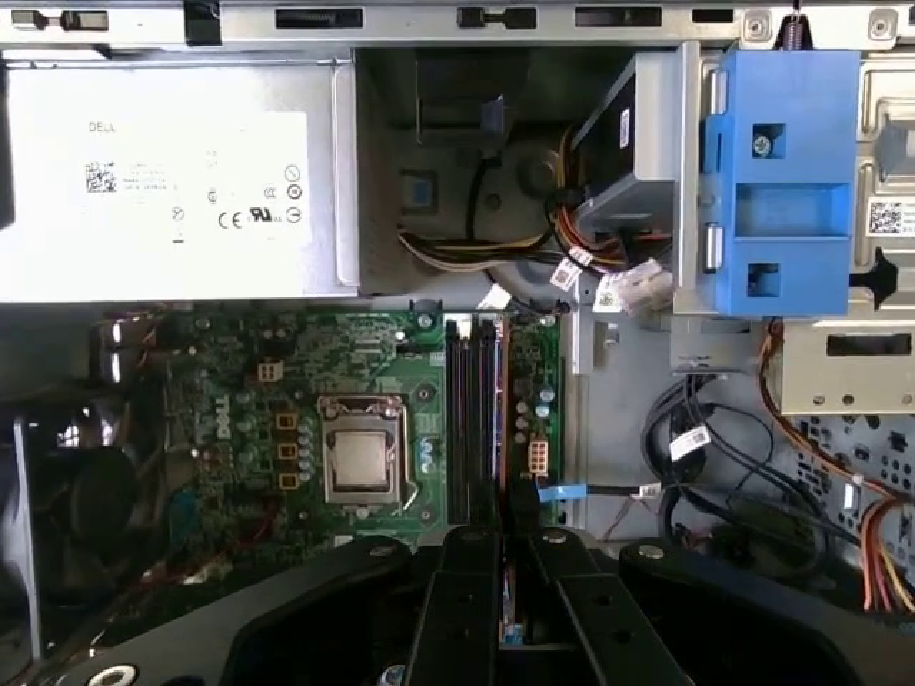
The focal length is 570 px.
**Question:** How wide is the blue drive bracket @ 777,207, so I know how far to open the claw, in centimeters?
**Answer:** 5cm

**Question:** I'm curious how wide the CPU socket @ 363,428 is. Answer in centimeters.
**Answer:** 5cm

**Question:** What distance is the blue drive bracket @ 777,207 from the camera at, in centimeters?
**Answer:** 18cm

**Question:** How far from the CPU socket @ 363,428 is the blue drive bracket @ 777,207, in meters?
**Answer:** 0.24m

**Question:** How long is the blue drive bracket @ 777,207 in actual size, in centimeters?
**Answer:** 8cm

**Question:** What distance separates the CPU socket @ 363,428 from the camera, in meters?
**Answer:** 0.34m

